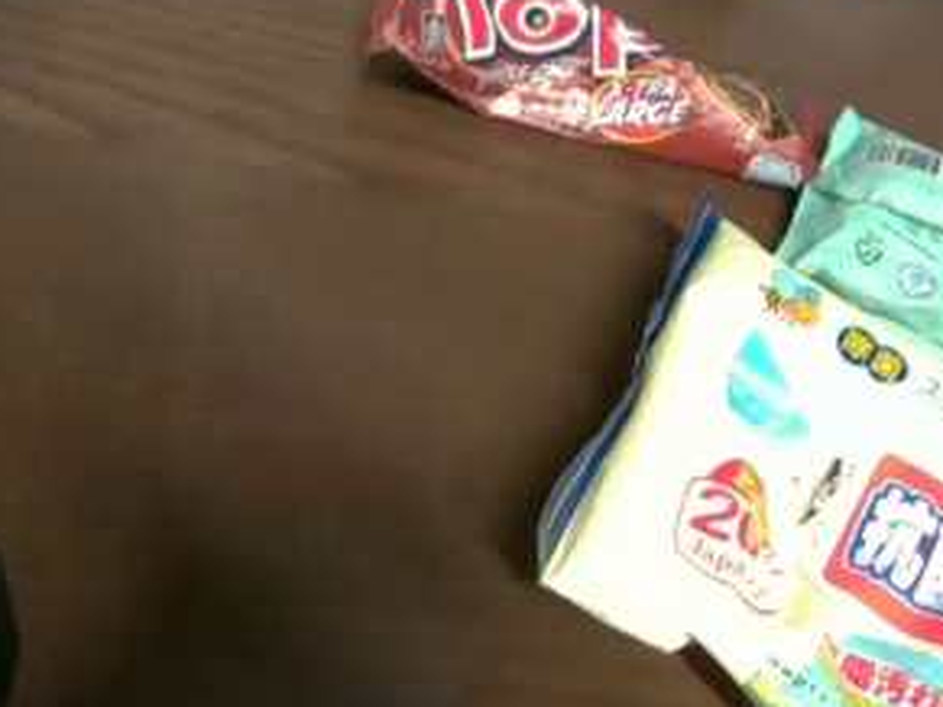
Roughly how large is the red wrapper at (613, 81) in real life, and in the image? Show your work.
Physical size ≈ 15.6 cm
Edge pixels: (377, 3), (813, 148)
Size in pixels = √((813 − 377)² + (148 − 3)²) = 459 px
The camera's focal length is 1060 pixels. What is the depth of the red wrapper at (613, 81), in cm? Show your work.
Distance from the camera = focal length × physical size / size in pixels = 1060 × 15.6 / 459 = 36.0 cm
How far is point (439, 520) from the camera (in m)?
0.247
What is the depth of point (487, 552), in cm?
24.5
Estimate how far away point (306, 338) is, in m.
0.270
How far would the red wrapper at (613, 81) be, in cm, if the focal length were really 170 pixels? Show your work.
Distance from the camera = focal length × physical size / size in pixels = 170 × 15.6 / 459 = 5.8 cm
